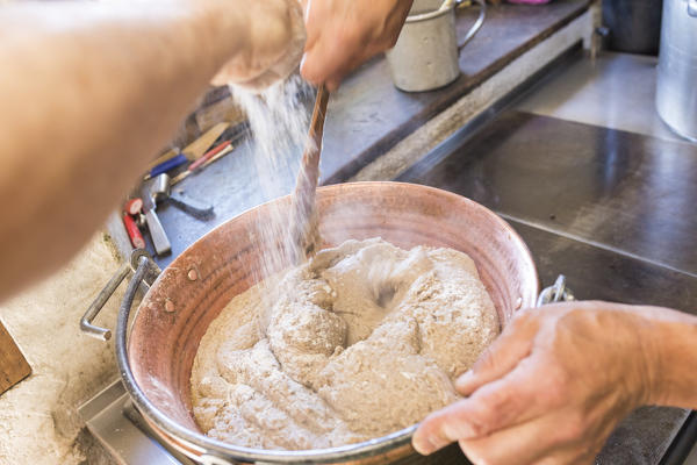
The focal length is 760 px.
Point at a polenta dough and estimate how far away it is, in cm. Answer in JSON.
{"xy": [343, 348], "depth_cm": 67.6}
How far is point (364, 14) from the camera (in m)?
0.686
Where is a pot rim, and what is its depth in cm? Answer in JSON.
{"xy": [261, 453], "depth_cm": 53.8}
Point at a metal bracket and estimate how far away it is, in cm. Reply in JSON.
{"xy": [110, 292], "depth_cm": 74.1}
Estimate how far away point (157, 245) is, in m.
0.969
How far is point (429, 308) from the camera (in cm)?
68.3
